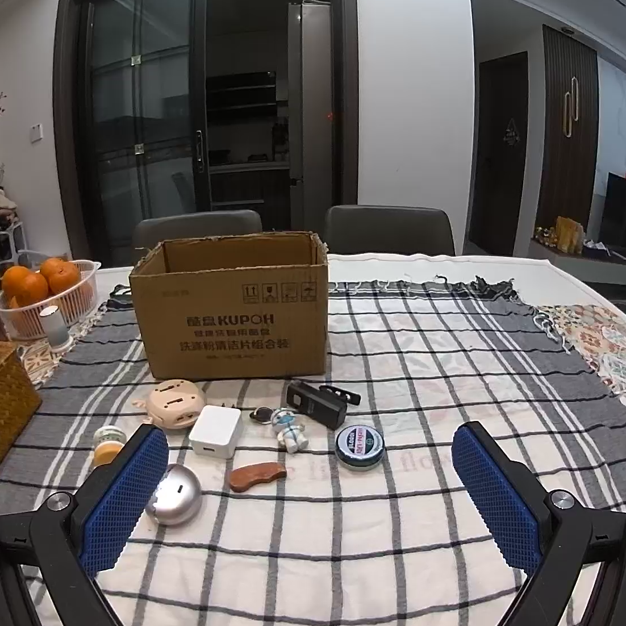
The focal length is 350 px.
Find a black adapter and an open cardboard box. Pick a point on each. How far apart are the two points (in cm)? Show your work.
Black adapter: at (318, 402), depth ≈ 37.2 cm
Open cardboard box: at (236, 310), depth ≈ 38.7 cm
Difference in the image plane ≈ 13.6 cm
Depth difference = 38.7 - 37.2 = 1.5 cm
Total distance = √(difference in the image plane² + depth difference²) = √(13.6² + 1.5²) = 13.7 cm
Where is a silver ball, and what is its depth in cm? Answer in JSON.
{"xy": [176, 495], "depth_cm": 26.3}
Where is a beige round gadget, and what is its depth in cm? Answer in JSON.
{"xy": [171, 401], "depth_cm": 35.8}
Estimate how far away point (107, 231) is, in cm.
171.0
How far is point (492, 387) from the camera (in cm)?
41.9
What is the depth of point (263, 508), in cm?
28.4
